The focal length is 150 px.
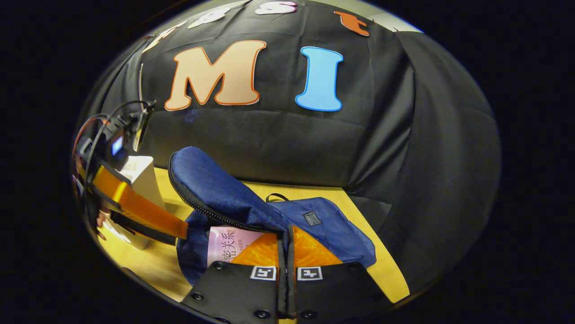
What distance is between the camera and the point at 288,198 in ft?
1.61

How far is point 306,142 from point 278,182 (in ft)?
0.67

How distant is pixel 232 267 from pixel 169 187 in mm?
523

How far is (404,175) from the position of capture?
550mm

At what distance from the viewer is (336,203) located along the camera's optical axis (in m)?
0.48

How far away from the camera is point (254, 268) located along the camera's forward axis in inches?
2.46

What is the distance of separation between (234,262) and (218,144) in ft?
1.58

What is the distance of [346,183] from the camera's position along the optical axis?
1.868 ft

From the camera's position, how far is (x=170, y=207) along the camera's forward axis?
0.31 m

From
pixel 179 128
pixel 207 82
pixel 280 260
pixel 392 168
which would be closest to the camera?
pixel 280 260

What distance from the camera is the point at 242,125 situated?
449 mm

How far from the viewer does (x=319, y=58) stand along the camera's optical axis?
366 millimetres

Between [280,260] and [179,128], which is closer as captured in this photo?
[280,260]

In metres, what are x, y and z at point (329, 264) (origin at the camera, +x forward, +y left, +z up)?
(0.072, -0.028, -0.074)

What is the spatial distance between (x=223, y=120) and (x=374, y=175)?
25.66 inches

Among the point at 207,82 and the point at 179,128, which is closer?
the point at 207,82

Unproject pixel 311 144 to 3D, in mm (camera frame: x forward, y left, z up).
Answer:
(493, -81, 85)
